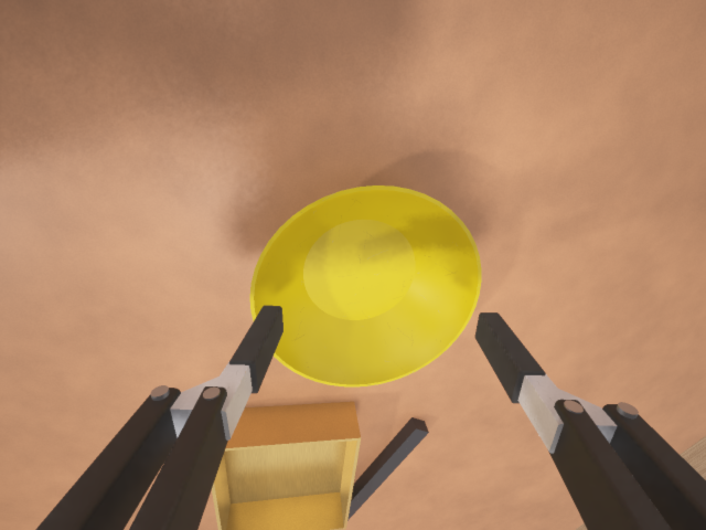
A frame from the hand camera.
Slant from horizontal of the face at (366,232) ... 0°
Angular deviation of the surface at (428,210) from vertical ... 32°
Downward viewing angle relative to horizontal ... 62°
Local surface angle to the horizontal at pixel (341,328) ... 45°
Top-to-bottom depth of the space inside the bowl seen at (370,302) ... 3.2 centimetres
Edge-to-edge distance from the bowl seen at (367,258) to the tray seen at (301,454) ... 5.6 centimetres
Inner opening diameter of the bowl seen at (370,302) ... 11.7 centimetres
